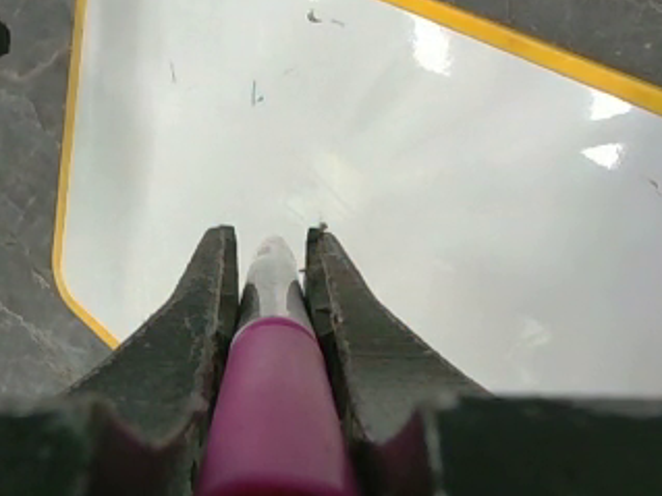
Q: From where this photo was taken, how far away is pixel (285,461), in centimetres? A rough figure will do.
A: Looks like 7 centimetres.
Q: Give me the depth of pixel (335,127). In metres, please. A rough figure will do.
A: 0.27 metres or so.
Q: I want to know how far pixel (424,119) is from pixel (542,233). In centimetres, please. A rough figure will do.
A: Best guess: 5 centimetres.
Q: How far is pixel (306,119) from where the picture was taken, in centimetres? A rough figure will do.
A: Its depth is about 27 centimetres.
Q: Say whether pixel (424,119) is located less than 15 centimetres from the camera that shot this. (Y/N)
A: N
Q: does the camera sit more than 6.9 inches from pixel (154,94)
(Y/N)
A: Y
